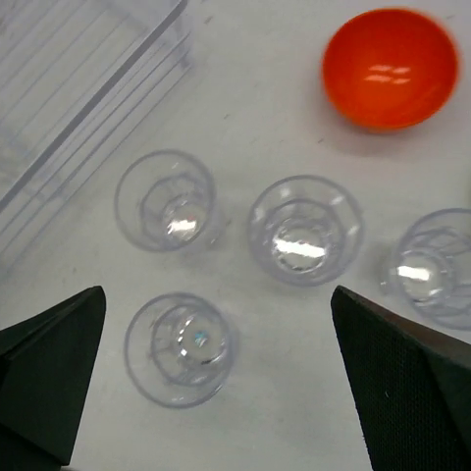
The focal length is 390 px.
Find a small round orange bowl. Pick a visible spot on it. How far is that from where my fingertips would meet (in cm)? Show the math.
Where the fingertips would meet: pixel (215, 288), depth: about 14.9 cm
Small round orange bowl: pixel (391, 63), depth: about 34.8 cm
Ahead = object depth - fingertip depth = 34.8 - 14.9 = 19.9 cm
Right of the fingertips: about 15.8 cm
Down from the fingertips: about -18.0 cm
Straight-line distance = sqrt(ahead^2 + right^2 + down^2) = sqrt(19.9^2 + 15.8^2 + (-18.0)^2) = 31.1 cm
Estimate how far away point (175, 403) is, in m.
0.360
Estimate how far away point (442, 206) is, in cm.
34.8
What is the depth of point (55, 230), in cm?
41.1
